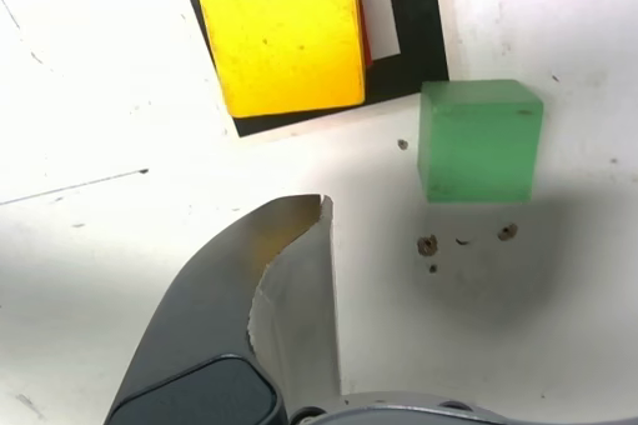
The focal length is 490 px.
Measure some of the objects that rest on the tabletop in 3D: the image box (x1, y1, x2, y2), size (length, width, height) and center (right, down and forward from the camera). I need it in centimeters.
1. green cube: [418, 80, 543, 202]; [4.2, 3.9, 4.2]; [6.2, -3.2, 20.1] cm

